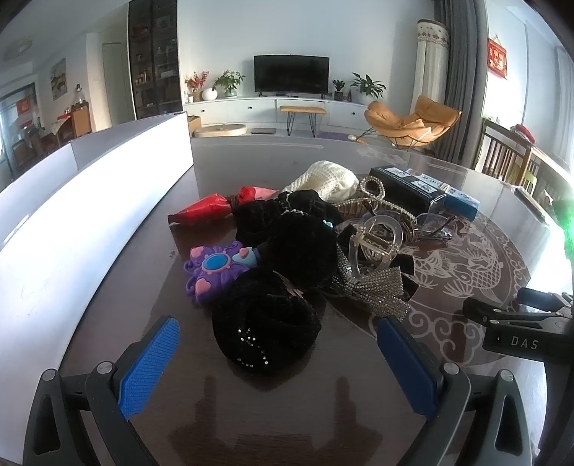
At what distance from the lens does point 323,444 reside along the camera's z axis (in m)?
0.094

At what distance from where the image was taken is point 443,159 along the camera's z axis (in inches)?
89.06

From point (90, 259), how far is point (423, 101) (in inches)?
111.75

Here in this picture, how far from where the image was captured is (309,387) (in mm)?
126

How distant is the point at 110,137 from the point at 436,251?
1.826 ft

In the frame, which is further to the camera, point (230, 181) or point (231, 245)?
point (230, 181)

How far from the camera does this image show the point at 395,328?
0.295 ft

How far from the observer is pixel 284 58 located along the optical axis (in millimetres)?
2285

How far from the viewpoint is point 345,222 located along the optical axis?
10.48 inches

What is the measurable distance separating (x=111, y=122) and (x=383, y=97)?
4.519 metres

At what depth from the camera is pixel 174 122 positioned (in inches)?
12.11

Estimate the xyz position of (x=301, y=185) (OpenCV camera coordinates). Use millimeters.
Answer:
(18, -57, 279)

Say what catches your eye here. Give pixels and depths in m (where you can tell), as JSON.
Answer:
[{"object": "rhinestone bow", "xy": [381, 290], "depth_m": 0.158}, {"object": "long white box", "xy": [72, 213]}, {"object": "purple toy", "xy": [216, 270], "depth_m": 0.173}, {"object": "red pouch", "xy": [210, 206], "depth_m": 0.239}]

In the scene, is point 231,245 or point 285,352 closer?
point 285,352

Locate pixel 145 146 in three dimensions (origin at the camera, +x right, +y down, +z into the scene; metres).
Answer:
(-0.171, -0.110, 0.240)

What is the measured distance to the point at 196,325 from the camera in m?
0.157

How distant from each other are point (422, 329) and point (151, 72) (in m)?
3.704

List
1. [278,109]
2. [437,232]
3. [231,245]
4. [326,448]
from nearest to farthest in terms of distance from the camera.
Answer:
[326,448]
[231,245]
[437,232]
[278,109]
